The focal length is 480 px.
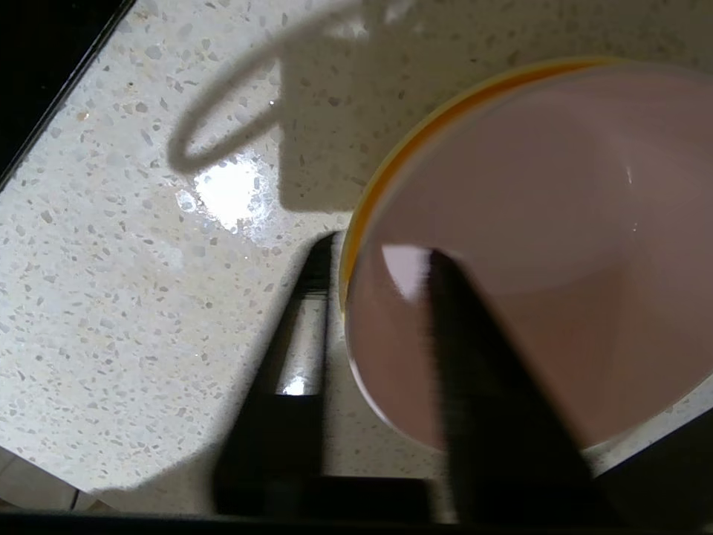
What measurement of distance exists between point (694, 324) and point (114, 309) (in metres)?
0.204

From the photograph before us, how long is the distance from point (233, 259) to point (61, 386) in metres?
0.102

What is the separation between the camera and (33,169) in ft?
0.539

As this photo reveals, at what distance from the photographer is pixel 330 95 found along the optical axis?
161 mm

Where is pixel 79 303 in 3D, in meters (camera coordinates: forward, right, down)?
(0.187, -0.111, 0.014)

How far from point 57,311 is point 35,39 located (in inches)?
4.00

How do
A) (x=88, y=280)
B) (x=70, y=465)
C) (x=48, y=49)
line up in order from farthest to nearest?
(x=70, y=465), (x=88, y=280), (x=48, y=49)

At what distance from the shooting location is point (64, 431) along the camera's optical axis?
0.706ft

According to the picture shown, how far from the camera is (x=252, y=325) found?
195 millimetres

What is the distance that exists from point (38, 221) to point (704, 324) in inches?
8.86

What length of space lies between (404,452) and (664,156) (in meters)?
0.162

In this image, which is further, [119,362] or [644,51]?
[119,362]

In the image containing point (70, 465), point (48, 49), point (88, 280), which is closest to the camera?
point (48, 49)

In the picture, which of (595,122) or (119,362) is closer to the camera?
(595,122)

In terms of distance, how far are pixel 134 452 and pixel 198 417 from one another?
40 mm

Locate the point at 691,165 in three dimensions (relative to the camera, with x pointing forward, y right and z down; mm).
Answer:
(139, 94, -29)

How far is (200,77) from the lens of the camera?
155mm

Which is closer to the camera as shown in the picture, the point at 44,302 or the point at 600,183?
the point at 600,183

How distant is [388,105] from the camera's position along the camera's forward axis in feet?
0.536

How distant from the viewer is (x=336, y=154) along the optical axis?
6.65 inches

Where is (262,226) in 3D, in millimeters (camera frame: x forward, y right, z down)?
(178, -35, -15)

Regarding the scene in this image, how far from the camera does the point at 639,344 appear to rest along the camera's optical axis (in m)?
0.158

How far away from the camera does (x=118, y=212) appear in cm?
17.3
